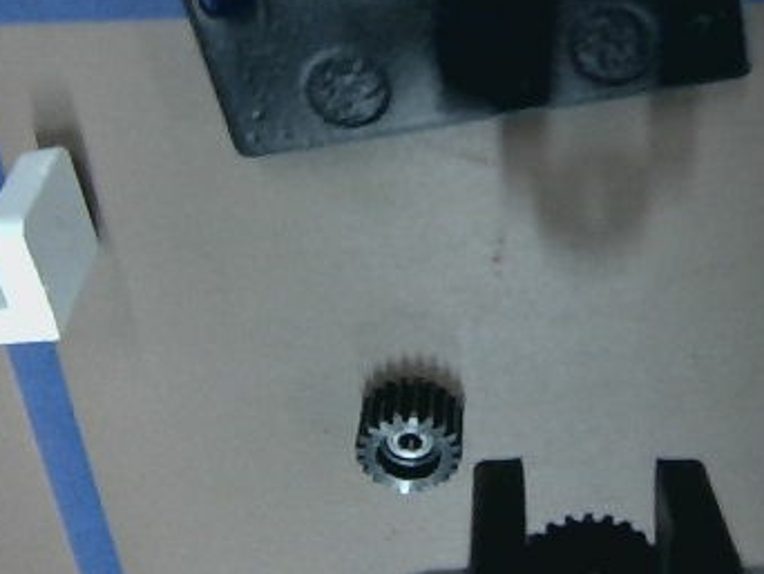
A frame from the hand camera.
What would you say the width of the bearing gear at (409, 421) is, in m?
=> Somewhere near 0.020 m.
